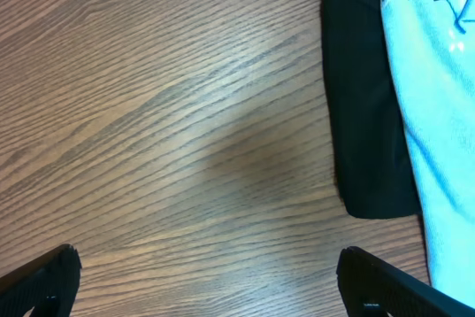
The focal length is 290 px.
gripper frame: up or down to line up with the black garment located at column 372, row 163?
down

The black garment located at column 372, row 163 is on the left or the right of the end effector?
right

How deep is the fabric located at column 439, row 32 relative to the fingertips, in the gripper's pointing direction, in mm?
~147 mm

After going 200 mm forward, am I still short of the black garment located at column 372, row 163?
no

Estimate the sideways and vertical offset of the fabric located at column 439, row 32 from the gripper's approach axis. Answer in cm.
right by 16.1 cm, up by 6.7 cm

